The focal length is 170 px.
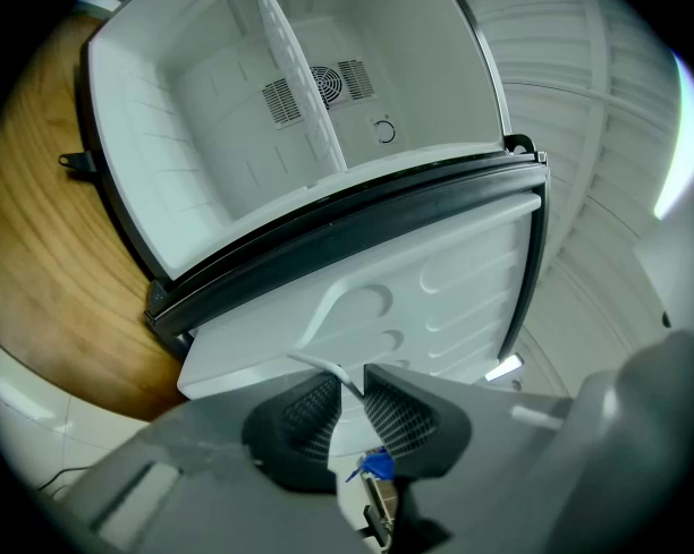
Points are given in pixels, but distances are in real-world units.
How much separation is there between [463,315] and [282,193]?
0.364m

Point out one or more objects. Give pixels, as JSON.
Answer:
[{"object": "thin white door rail", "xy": [322, 366]}]

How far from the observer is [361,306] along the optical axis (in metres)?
0.149

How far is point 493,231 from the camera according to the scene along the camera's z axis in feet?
0.451

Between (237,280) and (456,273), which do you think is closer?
(237,280)

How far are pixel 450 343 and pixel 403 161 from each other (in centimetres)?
22.9

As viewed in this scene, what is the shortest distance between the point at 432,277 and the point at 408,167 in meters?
0.103

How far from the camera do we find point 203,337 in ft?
0.389

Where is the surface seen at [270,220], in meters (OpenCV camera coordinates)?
(-0.065, -0.048, 0.136)

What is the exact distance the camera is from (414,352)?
0.194m

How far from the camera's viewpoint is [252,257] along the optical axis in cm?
11.0

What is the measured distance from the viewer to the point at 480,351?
23.8cm

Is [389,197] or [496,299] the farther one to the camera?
[496,299]

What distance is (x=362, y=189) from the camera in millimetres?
108

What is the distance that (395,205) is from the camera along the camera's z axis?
0.349 ft

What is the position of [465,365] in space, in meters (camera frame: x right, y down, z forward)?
(0.209, 0.157, 0.248)

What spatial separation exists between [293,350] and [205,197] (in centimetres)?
30.0

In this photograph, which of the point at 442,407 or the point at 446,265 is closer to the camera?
the point at 442,407
